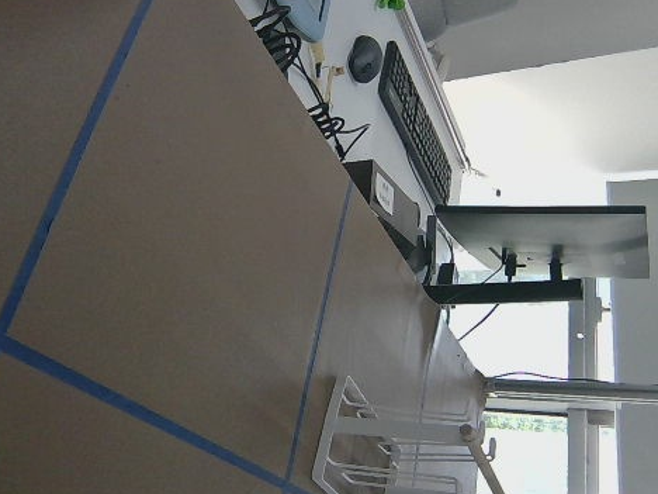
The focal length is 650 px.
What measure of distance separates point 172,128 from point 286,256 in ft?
0.71

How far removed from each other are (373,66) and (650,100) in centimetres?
159.8

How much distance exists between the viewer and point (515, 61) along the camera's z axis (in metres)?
2.34

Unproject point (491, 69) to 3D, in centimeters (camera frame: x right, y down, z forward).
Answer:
(58.3, -63.8, 236.6)

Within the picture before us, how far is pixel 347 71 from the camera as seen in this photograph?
44.74 inches

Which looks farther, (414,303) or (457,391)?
(457,391)

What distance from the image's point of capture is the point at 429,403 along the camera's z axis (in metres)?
1.13

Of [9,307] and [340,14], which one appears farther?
[340,14]

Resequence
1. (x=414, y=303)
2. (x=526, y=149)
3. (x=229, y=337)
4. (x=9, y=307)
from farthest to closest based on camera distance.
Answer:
1. (x=526, y=149)
2. (x=414, y=303)
3. (x=229, y=337)
4. (x=9, y=307)

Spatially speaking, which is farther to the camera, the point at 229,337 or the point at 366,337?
the point at 366,337

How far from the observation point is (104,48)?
18.89 inches

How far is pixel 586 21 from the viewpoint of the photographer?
227.0cm

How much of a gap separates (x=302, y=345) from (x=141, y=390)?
0.864 feet

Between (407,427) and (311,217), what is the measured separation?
0.859 ft

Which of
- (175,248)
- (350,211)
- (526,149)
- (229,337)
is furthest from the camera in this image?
(526,149)

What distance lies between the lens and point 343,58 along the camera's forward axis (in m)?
1.13

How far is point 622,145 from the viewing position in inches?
102.66

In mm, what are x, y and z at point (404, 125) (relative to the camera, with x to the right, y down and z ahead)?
(154, -248, 1341)

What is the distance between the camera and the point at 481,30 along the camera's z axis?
8.003ft

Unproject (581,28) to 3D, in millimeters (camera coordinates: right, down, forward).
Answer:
(866, -750, 2270)

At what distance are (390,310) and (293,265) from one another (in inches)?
11.77

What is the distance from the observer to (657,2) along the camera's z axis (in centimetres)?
218.5

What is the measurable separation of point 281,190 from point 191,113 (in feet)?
0.54
